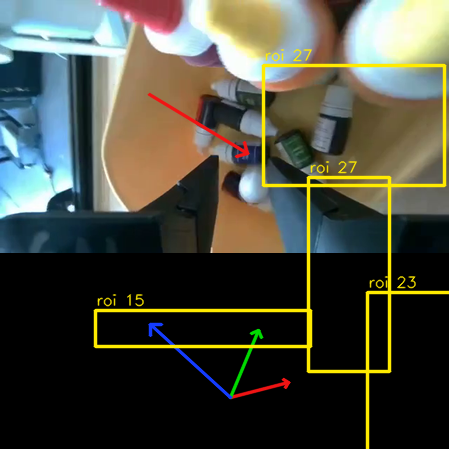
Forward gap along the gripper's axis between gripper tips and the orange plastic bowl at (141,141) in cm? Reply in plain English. Projected onto the approach axis, the distance from the fingertips to the orange plastic bowl at (141,141) comes to 5.2 cm.
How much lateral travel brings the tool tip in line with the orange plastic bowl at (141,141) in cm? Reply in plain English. I need to move sideways to line up with the orange plastic bowl at (141,141), and the move is 7.1 cm to the left.
